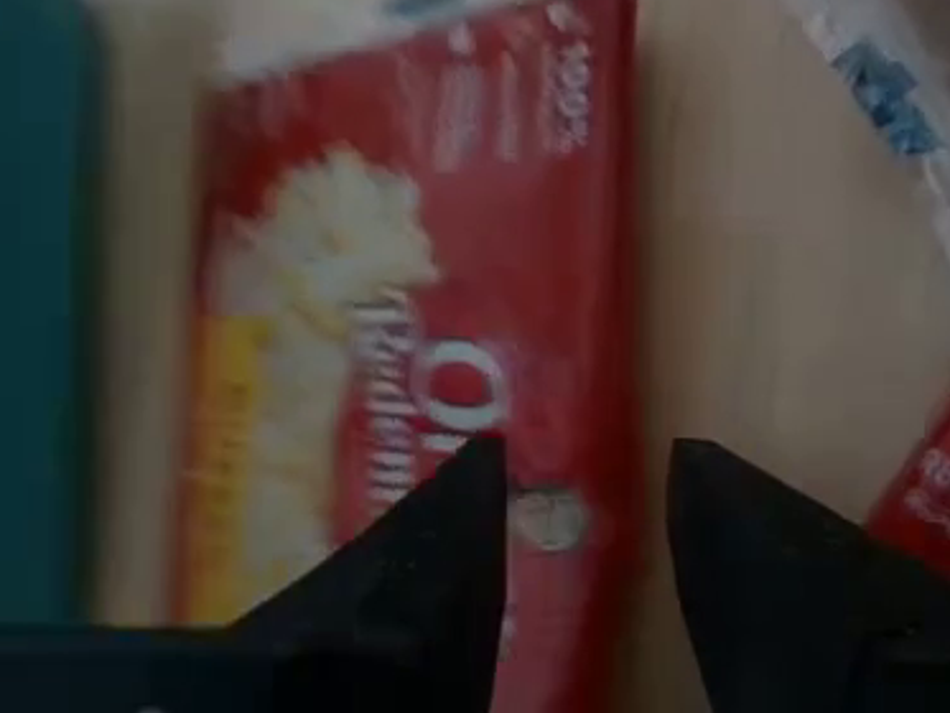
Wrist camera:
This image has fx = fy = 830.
how far do my fingers have to go to hit the red bag at (403, 352), each way
Give it in millimeters. Number only. Positive means right and down and forward.
Answer: -31, -2, 40
